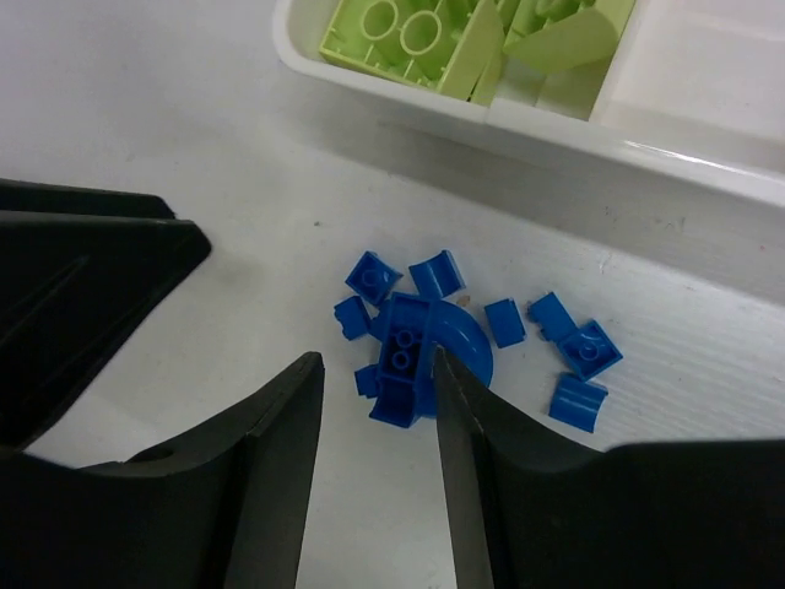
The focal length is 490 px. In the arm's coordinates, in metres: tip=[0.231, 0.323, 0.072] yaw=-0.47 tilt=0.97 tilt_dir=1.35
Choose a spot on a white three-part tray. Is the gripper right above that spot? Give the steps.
White three-part tray: pixel (404, 86)
Going straight down, the gripper lands at: (405, 355)
Error right in the image ≈ 0.017 m
Error up in the image ≈ 0.075 m
Image right, in the arm's axes = (cos(yaw), sin(yaw)) = (cos(-0.47), sin(-0.47)) = (0.892, -0.453)
Image up, in the arm's axes = (-sin(yaw), cos(yaw)) = (0.453, 0.892)
Move = error right · image right + error up · image up = 0.017 · (0.892, -0.453) + 0.075 · (0.453, 0.892) = (0.049, 0.059) m
Target = tip + move = (0.231, 0.323) + (0.049, 0.059) = (0.280, 0.382) m
Distance to move = √(0.049² + 0.059²) = 0.077 m
Lined up (within 0.02 m)? 0.077 ≥ 0.02, so no
